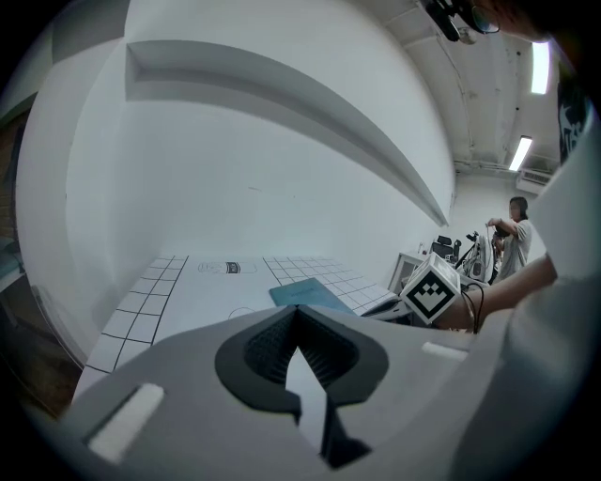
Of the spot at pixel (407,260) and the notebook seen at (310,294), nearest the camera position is the notebook seen at (310,294).
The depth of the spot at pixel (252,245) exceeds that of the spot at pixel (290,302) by 24.2 cm.
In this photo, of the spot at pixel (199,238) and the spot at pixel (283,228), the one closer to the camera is the spot at pixel (199,238).
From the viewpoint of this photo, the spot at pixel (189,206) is 41.7 cm away.
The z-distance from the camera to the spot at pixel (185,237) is 43.4 cm.
